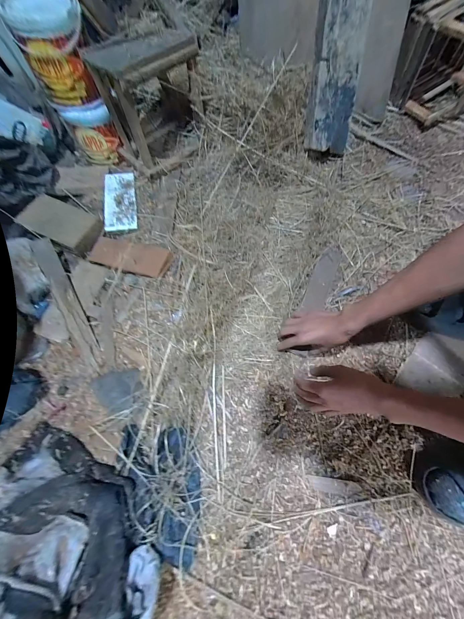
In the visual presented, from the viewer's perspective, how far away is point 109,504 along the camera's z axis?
0.400 metres

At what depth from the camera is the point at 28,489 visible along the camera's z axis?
1.469 feet

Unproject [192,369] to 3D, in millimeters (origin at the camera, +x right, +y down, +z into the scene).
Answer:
(-86, 132, 539)

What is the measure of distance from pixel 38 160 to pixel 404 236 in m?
1.084

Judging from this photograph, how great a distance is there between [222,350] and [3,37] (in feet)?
4.077

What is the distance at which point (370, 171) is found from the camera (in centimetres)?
81.2

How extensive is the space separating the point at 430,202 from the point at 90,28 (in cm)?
138.1

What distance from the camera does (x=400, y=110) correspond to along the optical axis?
91.0 cm

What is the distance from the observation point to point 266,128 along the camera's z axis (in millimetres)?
734

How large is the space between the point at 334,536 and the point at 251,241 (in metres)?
0.670

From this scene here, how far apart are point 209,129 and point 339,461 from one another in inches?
38.31

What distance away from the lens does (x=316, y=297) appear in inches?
24.60

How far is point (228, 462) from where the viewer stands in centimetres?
48.4

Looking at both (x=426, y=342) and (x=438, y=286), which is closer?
(x=438, y=286)

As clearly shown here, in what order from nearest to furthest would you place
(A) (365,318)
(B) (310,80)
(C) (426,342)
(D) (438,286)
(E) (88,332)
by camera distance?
(D) (438,286)
(A) (365,318)
(C) (426,342)
(E) (88,332)
(B) (310,80)

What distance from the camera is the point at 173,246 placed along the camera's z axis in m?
0.700

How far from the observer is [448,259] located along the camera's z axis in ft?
1.026

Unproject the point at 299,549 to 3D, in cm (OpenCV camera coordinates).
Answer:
(11.7, 41.4, 42.5)

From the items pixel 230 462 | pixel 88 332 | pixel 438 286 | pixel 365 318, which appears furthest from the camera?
pixel 88 332

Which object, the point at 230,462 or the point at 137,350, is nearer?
the point at 230,462

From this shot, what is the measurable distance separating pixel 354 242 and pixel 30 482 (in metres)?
0.911

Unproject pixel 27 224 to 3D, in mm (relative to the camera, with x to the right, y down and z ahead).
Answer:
(-587, -243, 704)

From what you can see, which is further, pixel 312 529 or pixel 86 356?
pixel 86 356
